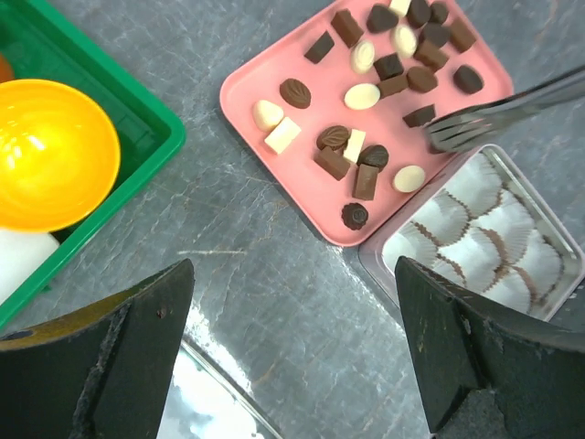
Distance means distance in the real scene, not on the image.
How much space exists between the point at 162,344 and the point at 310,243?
0.273 meters

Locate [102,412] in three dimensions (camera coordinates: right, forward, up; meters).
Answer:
(-0.044, 0.081, -0.044)

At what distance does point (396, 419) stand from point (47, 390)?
0.403 meters

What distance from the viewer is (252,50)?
38.4 cm

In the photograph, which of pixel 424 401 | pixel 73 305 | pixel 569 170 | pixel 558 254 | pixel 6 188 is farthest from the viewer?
pixel 569 170

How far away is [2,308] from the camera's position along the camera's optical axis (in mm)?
266

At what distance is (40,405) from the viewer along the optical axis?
6.3 centimetres

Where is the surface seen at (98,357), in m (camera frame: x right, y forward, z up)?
(-0.044, 0.079, -0.030)

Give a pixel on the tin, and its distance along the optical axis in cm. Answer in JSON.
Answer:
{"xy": [370, 259], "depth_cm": 36.2}

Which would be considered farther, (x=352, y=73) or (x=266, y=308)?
(x=352, y=73)

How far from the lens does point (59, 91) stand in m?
0.296

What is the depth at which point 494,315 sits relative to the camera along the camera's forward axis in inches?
3.30

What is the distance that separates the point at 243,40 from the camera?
383 millimetres

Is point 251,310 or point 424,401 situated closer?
point 424,401

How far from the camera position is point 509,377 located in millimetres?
69

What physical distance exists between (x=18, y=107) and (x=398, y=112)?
366mm

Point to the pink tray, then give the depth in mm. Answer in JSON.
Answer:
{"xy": [320, 114], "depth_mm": 392}

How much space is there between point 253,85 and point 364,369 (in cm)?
32.6

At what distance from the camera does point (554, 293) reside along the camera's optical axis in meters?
0.401

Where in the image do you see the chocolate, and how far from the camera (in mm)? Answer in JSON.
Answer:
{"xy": [334, 163], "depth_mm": 370}
